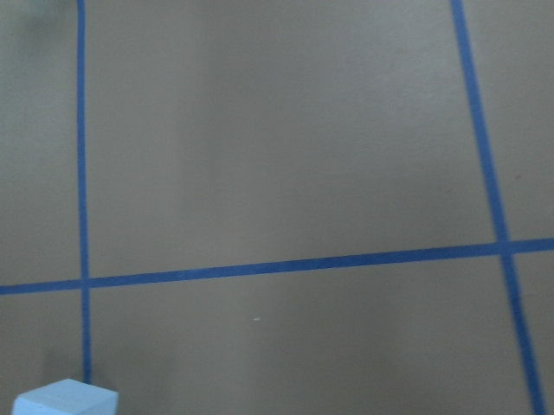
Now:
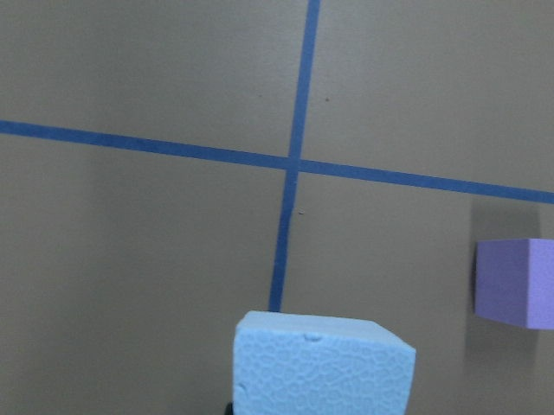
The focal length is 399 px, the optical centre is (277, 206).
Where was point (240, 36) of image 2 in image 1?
[415, 145]
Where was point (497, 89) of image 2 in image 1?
out of view
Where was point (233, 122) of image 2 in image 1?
[433, 223]
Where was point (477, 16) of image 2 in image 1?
out of view
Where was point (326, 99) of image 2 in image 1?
[519, 175]
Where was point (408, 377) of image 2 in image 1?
out of view
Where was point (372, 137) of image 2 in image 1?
out of view
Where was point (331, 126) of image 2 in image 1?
[533, 200]
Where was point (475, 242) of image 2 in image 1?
out of view
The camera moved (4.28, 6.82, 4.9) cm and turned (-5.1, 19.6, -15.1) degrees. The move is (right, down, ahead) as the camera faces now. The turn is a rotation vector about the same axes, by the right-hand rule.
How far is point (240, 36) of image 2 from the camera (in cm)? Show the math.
In image 1: (415, 145)
Lens distortion: small
Corrected for the turn = (415, 145) rotated by (5.1, -19.6, 15.1) degrees = (291, 132)
Shift in y = 132 - 36 = 96 px
Pixels from centre = 132 - 206 = -74 px
Depth = (focal length * move down - pixels from centre * move ahead) / shift = (399 * 6.82 - (-74) * 4.9) / 96 = (2721.18 - (-362.6)) / 96 = 3083.78 / 96 = 32.1 cm
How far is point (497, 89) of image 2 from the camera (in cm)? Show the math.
In image 1: out of view, so can't triangulate
Estimated depth ~ 34.6 cm
